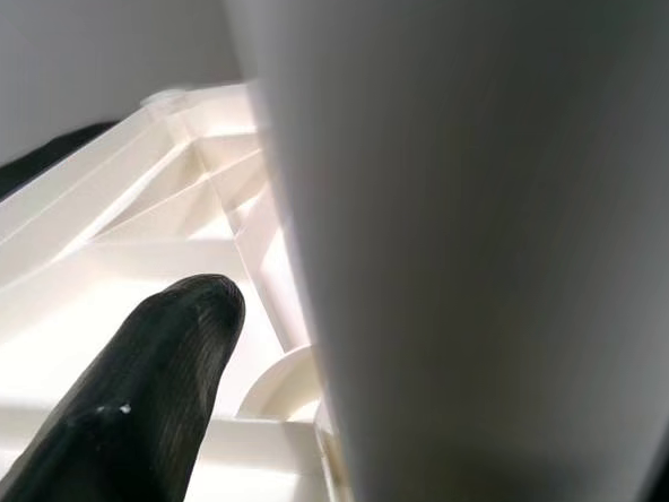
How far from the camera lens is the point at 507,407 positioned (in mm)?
63

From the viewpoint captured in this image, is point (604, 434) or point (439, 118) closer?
point (439, 118)

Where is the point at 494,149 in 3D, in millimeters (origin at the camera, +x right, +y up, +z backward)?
(16, 10, -45)

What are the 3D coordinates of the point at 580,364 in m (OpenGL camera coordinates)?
(0.032, -0.015, -0.061)

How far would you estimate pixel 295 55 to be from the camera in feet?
0.139

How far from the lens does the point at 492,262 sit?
50mm

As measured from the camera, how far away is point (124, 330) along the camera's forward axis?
73 mm

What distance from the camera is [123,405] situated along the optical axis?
59 millimetres

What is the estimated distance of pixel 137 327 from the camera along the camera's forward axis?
0.072m

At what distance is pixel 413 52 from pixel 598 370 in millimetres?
48

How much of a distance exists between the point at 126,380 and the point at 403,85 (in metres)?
0.051

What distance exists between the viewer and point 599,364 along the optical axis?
0.061m

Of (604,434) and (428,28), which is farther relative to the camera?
(604,434)

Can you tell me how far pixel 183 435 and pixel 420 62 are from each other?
6.0 centimetres

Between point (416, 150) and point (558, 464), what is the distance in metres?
0.053

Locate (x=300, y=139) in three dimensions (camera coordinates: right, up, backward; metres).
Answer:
(-0.004, 0.012, -0.047)

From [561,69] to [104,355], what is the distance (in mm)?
69

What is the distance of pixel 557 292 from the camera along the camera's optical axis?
5.4 centimetres

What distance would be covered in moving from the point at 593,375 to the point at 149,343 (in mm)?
62

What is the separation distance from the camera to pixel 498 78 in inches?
1.65
